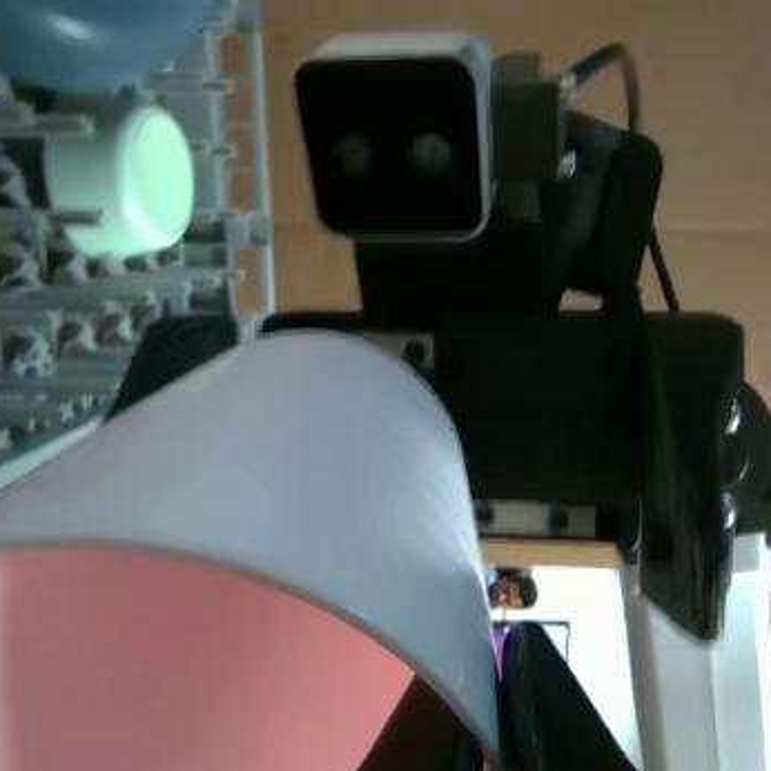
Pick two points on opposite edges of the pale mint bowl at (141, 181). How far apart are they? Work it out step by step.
Real span ~ 9.7 cm
Opposite edges: (43, 177), (192, 177)
Span in pixels = 192 - 43 = 149 px
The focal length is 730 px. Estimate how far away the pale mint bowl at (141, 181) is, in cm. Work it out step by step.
Distance from the camera = focal length * real span / span in pixels = 730 * 9.7 / 149 = 47.5 cm
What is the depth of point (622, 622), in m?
0.29
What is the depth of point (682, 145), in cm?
74.7
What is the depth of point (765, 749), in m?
0.28
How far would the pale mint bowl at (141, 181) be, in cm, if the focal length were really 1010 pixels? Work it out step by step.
Distance from the camera = focal length * real span / span in pixels = 1010 * 9.7 / 149 = 65.8 cm
